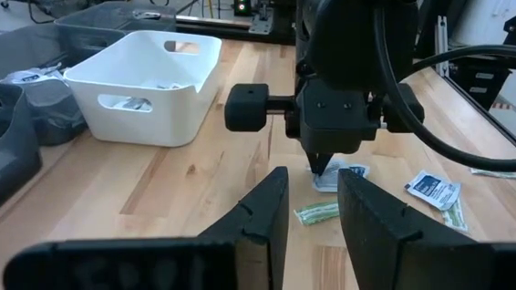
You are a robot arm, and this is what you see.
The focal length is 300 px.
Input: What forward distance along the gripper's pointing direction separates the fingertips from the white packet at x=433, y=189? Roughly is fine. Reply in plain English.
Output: That'd be 8 inches.
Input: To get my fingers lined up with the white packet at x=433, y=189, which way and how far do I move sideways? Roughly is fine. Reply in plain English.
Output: 6 inches right.
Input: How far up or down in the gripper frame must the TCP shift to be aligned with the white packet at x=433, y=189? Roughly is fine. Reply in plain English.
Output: Estimate: 5 inches down.
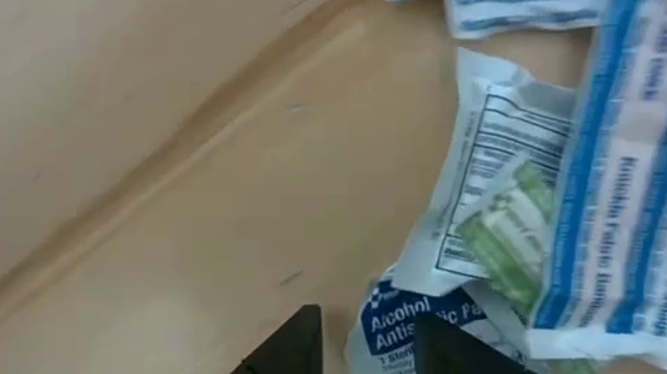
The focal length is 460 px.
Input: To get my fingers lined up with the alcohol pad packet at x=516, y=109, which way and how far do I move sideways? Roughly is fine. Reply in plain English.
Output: 1 inch right.
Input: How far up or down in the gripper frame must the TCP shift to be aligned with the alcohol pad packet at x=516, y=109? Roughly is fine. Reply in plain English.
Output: Estimate: 2 inches up.
